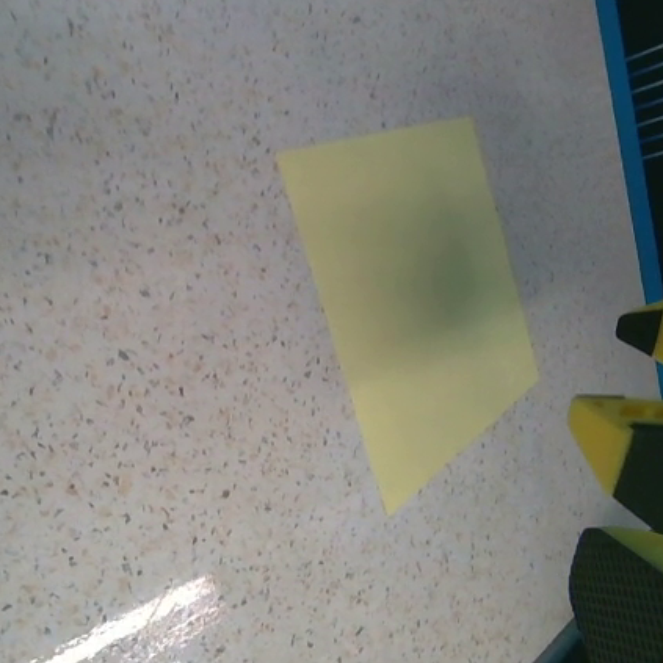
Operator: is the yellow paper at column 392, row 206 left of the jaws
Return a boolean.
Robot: false
